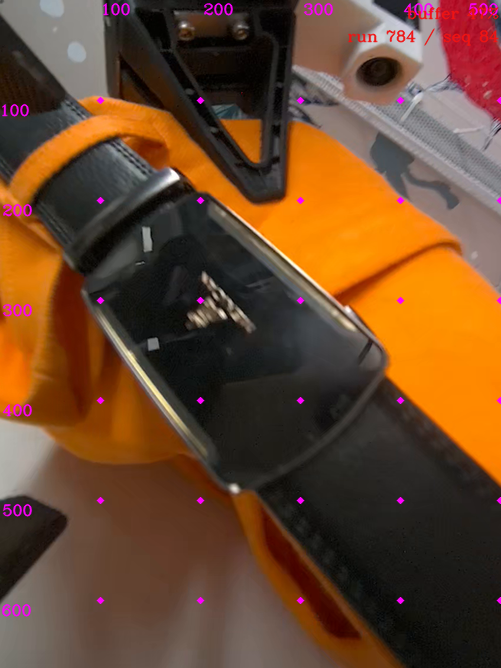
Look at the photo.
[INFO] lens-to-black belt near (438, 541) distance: 8.0 cm.
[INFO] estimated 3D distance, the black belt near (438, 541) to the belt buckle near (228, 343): 5.7 cm.
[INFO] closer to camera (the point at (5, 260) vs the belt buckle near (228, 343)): The belt buckle near (228, 343).
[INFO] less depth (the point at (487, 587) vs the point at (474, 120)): The point at (487, 587).
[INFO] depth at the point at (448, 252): 13.8 cm.
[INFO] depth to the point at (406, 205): 15.4 cm.
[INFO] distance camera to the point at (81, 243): 11.4 cm.
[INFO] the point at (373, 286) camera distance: 13.0 cm.
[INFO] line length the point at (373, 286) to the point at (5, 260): 11.6 cm.
